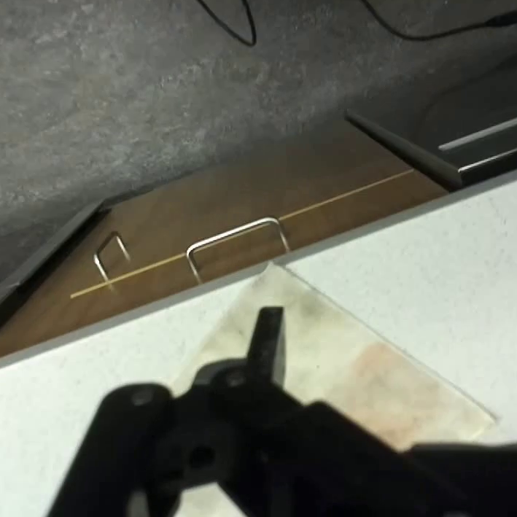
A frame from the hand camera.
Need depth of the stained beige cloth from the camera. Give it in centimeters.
50.1
